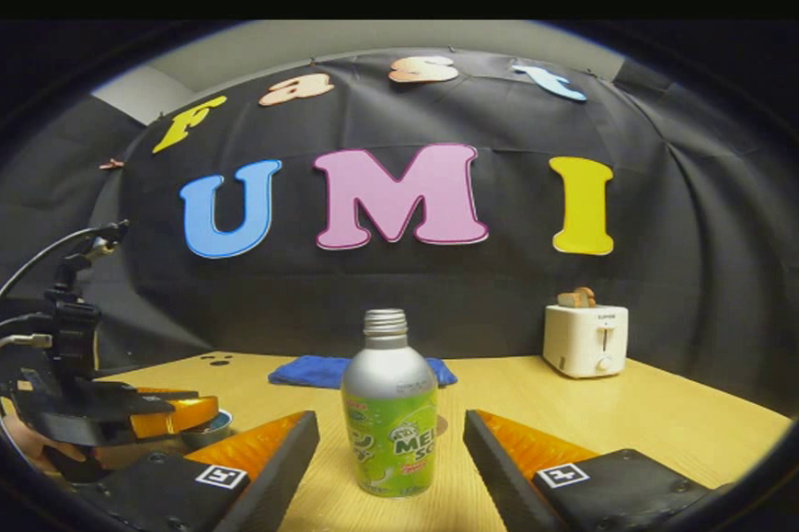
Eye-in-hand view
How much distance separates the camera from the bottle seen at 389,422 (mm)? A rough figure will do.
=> Maybe 168 millimeters.
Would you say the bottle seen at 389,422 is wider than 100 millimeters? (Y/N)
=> N
